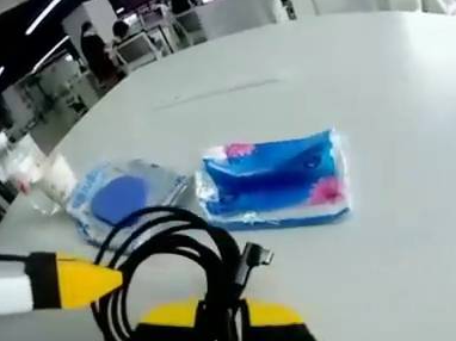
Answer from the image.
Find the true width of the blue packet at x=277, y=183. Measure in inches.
5.4 inches
